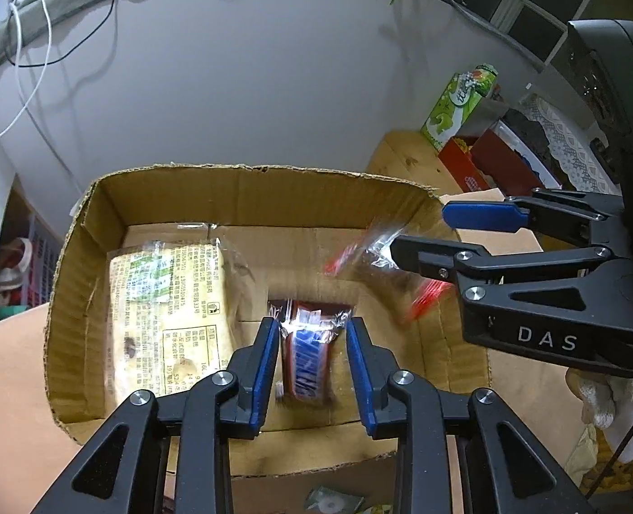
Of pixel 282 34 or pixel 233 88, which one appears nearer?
pixel 282 34

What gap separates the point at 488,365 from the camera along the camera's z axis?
0.14m

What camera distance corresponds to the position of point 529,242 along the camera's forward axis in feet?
0.99

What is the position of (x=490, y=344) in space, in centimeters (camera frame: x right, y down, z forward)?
(6.0, 3.0, 7.9)

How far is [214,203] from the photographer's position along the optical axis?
7.44 inches

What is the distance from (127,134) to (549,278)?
0.62 meters

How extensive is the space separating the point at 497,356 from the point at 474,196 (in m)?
0.20

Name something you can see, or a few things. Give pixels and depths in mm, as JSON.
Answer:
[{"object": "brown chocolate bar", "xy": [307, 360], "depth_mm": 160}]

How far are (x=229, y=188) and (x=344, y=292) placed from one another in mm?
113

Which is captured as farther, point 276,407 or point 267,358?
point 276,407

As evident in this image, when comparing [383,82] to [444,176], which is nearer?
[383,82]

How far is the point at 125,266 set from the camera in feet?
0.47

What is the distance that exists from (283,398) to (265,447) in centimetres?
4.1

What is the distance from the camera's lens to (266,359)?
8.7 cm

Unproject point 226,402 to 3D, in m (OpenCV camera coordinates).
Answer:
(-0.025, 0.041, 0.067)

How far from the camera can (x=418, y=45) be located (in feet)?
1.56

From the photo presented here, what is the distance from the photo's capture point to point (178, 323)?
13.8 cm

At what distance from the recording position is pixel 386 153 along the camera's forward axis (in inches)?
30.11
